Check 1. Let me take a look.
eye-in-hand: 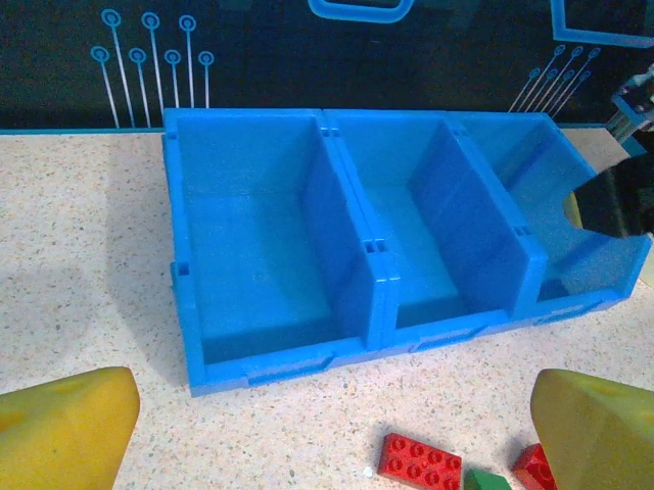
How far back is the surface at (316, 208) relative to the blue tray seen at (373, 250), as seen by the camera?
10.7cm
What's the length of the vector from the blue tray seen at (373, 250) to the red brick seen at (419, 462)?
17.9cm
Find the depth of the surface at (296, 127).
39.7cm
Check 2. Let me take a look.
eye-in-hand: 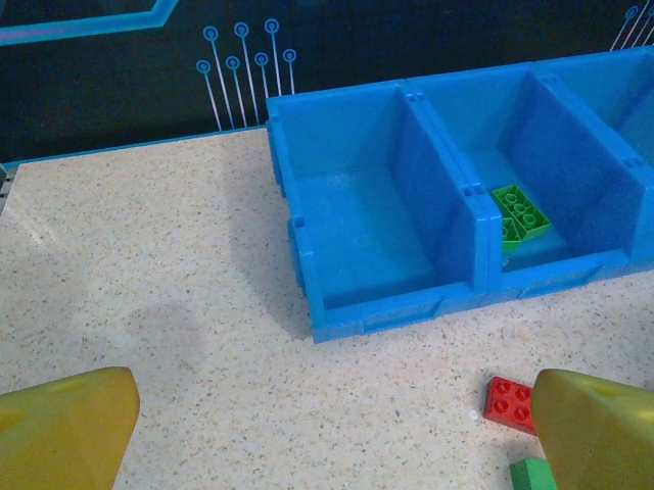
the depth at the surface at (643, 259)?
35.6cm
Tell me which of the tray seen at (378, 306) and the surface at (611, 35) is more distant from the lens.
the surface at (611, 35)
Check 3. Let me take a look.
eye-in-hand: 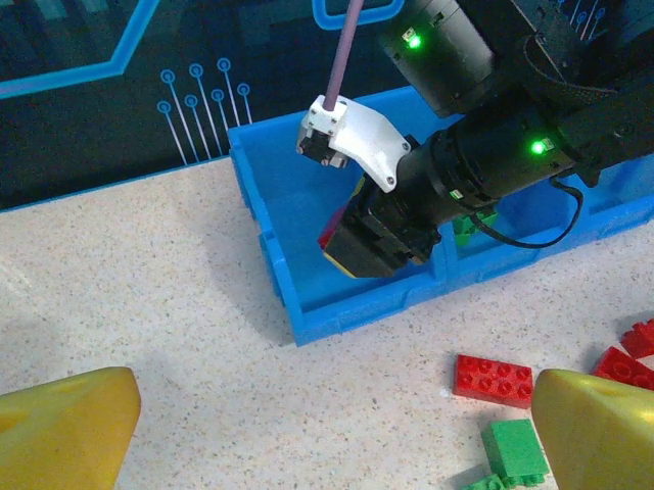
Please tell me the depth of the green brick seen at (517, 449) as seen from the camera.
29.9cm
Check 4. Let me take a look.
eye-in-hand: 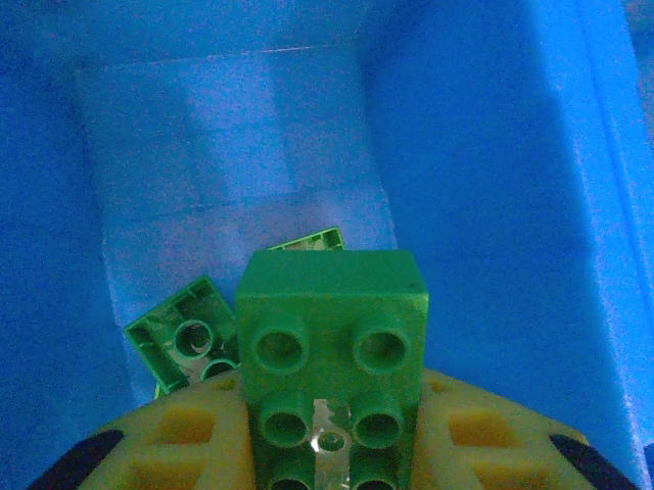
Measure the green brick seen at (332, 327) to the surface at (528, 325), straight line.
6.8cm
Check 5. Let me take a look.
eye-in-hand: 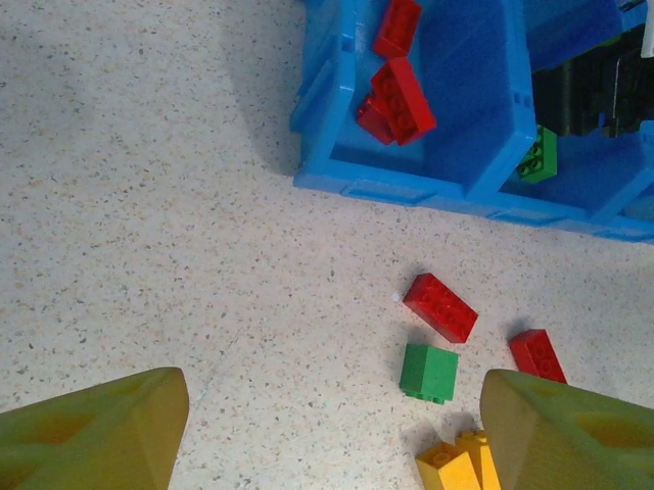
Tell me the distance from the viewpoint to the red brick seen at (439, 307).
34.5cm
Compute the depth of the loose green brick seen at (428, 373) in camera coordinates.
31.7cm
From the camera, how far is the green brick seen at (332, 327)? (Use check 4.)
6.6cm
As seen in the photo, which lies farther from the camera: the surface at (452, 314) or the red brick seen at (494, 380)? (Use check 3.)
the surface at (452, 314)
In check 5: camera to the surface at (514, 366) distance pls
39.0cm
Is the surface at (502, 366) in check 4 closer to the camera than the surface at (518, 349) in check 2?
yes
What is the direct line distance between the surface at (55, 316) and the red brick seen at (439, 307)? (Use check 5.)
28.9cm
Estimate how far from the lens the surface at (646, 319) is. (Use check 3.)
39.5cm
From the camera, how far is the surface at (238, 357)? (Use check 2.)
36.4cm
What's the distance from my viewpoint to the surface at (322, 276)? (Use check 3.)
44.5cm
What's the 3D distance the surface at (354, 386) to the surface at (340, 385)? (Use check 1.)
1.3cm
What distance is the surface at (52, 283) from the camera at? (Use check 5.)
25.9cm
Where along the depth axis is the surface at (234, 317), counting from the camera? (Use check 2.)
38.8cm
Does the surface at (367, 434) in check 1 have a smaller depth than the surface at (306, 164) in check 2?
yes
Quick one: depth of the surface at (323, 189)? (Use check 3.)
53.2cm
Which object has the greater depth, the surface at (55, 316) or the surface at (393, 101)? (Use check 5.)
the surface at (393, 101)
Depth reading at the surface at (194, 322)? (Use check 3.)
41.8cm
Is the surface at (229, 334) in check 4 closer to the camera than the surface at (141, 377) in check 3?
yes
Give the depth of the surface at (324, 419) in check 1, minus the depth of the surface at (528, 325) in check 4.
23.8cm
